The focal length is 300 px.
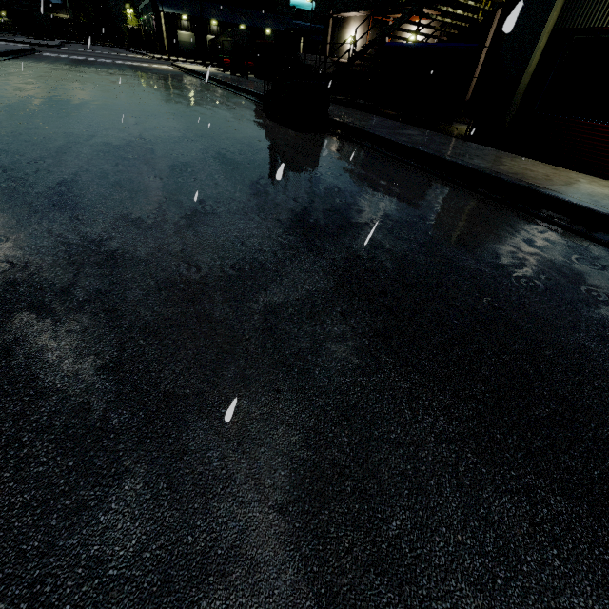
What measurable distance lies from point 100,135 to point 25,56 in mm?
25401

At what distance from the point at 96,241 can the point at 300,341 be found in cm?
225

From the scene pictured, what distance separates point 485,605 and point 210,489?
1.15 metres

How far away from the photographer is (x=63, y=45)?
158 ft

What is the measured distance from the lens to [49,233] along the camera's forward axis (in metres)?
2.90

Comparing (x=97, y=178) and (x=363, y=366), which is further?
(x=97, y=178)

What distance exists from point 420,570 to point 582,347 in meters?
2.19

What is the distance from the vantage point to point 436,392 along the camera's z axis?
1.88 m

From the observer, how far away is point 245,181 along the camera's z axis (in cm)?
472

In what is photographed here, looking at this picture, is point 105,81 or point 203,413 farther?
point 105,81

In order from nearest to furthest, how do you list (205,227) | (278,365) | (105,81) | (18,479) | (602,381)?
(18,479), (278,365), (602,381), (205,227), (105,81)

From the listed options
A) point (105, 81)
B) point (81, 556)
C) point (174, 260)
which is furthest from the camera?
point (105, 81)

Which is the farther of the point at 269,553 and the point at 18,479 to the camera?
the point at 18,479

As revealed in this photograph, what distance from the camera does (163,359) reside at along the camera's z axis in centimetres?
187

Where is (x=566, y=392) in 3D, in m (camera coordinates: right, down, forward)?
(1.72, 0.58, 1.99)

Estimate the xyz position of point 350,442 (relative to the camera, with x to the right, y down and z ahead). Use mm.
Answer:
(238, 715, 1572)

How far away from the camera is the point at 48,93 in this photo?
371 inches

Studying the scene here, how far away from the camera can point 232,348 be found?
2.00 metres

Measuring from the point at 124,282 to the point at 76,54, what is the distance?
42875 millimetres

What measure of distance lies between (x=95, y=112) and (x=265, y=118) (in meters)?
4.75

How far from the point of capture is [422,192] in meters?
5.20

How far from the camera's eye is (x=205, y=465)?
1.41m

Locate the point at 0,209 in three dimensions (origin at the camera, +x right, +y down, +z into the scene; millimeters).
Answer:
(-3169, -987, 3174)
